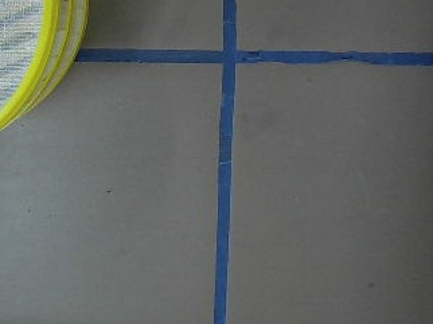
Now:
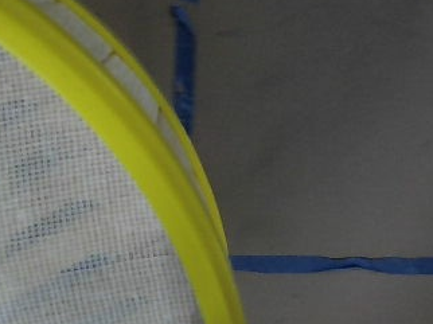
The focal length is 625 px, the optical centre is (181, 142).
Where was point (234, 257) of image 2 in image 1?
[267, 52]
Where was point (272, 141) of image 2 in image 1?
out of view
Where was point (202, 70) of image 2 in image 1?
out of view
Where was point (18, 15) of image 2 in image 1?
out of view
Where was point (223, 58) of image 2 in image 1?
out of view
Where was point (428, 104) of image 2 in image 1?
out of view
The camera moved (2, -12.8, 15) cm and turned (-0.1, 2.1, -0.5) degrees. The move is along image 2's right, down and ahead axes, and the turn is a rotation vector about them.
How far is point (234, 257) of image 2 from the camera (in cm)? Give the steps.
Same point in image 1: (267, 52)
Lens distortion: small
With the camera's turn undone = (267, 52) rotated by (0.1, -2.1, 0.5) degrees = (245, 52)
Parallax in y = 52 - 257 = -205 px
Pixels from centre = 52 - 142 = -90 px
Depth = (focal length · move down - pixels from centre · move ahead) / parallax = (625 · (-12.8) - (-90) · 15) / (-205) = (-8000 - (-1350)) / (-205) = -6650 / (-205) = 32.4 cm
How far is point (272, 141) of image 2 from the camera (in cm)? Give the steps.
Same point in image 1: out of view, so can't triangulate
Estimated depth ≈ 31.1 cm
